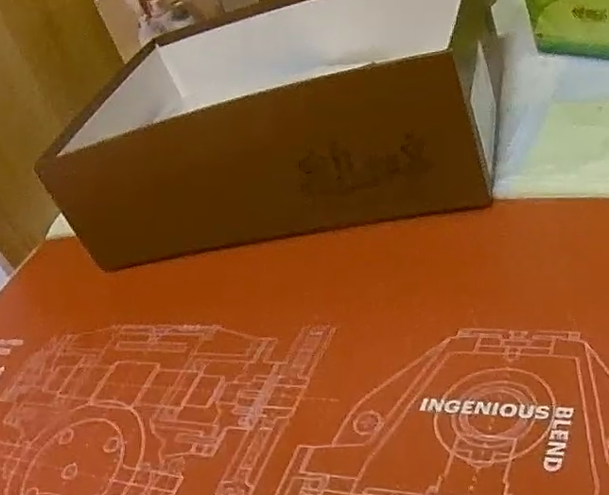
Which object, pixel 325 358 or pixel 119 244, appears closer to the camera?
pixel 325 358

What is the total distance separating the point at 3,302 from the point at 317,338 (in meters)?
0.384

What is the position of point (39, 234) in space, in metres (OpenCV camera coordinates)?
(-0.288, -0.026, 0.737)

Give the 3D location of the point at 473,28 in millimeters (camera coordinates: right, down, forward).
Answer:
(118, -167, 501)

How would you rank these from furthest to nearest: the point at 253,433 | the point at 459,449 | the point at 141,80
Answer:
the point at 141,80 > the point at 253,433 > the point at 459,449

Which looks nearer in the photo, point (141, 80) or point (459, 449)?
point (459, 449)

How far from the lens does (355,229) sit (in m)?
0.511

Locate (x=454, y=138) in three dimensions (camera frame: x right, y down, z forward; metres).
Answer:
(0.093, -0.072, 0.445)

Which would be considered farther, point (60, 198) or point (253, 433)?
point (60, 198)

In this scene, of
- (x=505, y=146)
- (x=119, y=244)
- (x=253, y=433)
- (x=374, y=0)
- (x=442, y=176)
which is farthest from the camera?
(x=374, y=0)

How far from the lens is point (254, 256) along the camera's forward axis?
0.532 meters

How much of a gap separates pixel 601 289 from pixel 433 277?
10.6 centimetres

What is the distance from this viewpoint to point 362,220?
1.665 feet

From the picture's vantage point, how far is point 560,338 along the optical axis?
1.165ft

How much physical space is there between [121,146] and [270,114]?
122mm

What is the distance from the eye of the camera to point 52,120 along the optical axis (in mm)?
754

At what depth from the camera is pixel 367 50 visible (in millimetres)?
675

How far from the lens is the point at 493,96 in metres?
0.536

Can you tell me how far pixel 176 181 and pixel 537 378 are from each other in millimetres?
303

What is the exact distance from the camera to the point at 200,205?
0.533 m

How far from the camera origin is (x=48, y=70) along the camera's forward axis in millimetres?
748

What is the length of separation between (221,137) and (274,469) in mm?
236

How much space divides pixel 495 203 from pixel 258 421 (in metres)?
0.218
